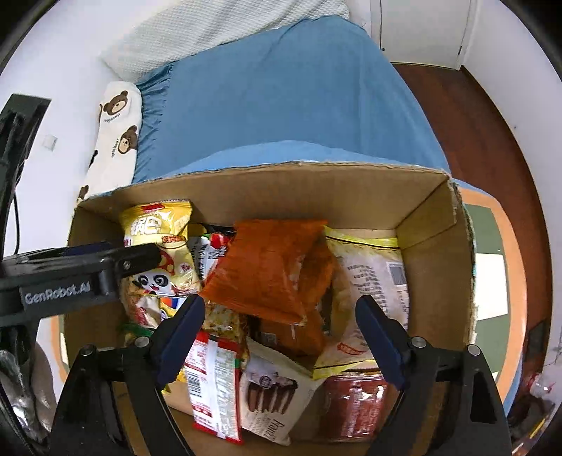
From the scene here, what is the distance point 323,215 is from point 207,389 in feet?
0.62

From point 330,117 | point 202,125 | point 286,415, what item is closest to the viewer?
point 286,415

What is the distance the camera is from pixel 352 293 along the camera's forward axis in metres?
0.15

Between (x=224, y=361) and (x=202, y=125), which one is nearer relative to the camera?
(x=224, y=361)

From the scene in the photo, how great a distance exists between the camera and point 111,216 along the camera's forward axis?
194 millimetres

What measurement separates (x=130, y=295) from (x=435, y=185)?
0.927 ft

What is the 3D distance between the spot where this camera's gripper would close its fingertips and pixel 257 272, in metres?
0.03

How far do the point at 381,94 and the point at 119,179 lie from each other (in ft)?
3.67

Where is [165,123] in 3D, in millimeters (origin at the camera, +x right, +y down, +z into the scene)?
(-530, -531, 805)

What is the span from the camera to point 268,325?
0.575 feet

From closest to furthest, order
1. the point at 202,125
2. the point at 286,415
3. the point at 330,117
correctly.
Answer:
the point at 286,415 < the point at 330,117 < the point at 202,125

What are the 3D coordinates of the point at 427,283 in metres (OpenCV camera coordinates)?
(0.108, 0.034, 0.128)

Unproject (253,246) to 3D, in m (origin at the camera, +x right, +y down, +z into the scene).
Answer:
(-0.018, 0.006, 0.150)

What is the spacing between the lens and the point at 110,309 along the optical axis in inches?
7.97

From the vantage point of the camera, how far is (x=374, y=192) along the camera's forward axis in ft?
0.42

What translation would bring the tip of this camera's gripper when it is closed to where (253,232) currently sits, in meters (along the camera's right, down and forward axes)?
(-0.021, -0.040, 0.031)

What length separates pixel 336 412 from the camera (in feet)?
0.51

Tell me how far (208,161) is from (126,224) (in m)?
0.19

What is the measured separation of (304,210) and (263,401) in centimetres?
16.8

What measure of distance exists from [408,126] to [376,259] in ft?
2.01

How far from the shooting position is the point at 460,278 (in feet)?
0.30

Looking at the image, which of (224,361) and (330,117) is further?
(330,117)

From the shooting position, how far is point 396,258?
0.553ft

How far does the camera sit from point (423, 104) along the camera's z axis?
38.63 inches

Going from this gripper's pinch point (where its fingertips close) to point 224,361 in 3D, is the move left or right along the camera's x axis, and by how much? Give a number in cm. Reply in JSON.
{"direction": "left", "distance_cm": 4.6}

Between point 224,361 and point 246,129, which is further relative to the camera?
point 246,129

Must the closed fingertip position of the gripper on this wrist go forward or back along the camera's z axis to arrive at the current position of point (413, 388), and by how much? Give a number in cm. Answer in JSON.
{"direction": "back", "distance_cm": 8.4}
